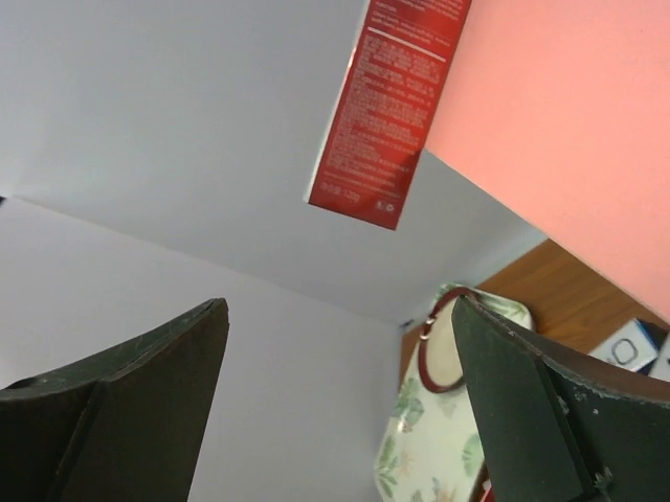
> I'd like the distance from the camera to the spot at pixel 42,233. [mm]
813
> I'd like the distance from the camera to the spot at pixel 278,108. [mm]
582
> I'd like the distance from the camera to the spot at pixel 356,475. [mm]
852
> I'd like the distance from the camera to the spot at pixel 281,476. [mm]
797
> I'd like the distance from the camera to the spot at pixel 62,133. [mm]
692
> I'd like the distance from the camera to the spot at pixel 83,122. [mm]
665
